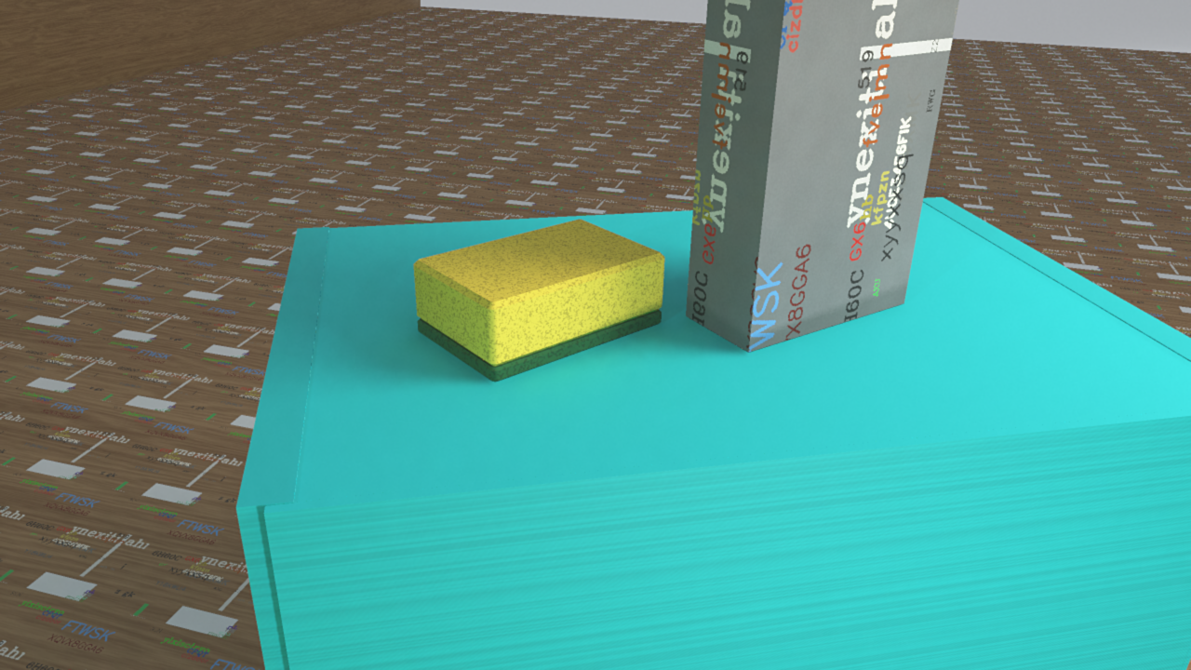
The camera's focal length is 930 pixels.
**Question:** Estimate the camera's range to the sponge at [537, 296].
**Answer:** Roughly 34.1 cm.

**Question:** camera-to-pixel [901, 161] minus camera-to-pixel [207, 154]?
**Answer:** Roughly -196.0 cm.

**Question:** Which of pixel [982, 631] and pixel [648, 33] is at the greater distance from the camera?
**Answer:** Pixel [648, 33].

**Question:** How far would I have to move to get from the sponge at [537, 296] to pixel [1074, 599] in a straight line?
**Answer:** Roughly 24.0 cm.

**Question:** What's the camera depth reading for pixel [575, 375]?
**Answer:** Roughly 35.0 cm.

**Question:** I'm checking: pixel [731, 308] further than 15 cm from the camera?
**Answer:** Yes.

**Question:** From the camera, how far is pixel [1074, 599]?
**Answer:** Roughly 36.3 cm.

